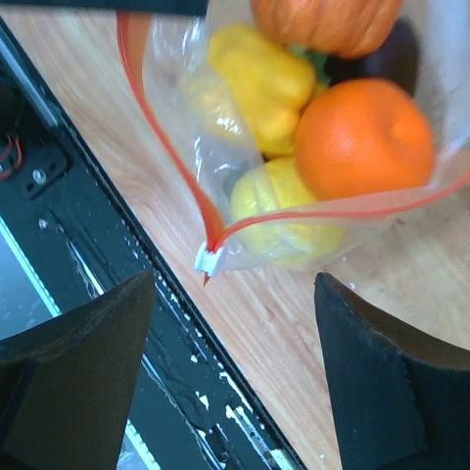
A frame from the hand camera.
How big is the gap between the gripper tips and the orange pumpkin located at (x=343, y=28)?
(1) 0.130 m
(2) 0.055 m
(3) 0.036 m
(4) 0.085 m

1

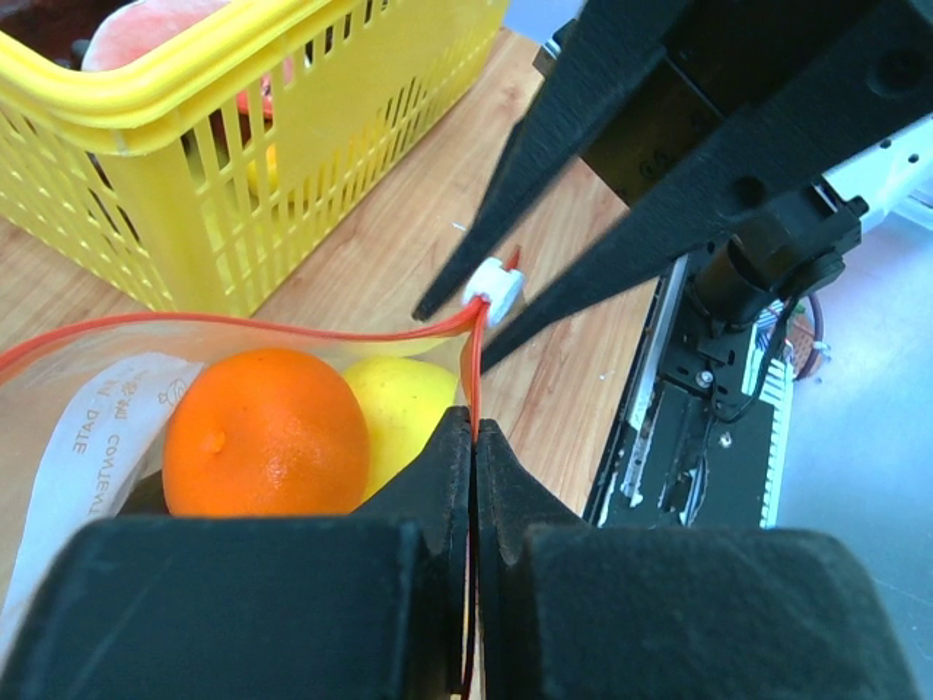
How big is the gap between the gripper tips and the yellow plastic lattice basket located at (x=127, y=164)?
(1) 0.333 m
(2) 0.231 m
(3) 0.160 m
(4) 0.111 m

3

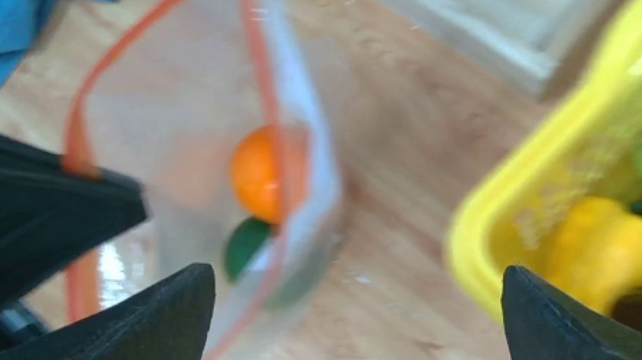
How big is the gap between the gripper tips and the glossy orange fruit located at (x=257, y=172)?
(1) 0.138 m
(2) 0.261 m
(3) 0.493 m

2

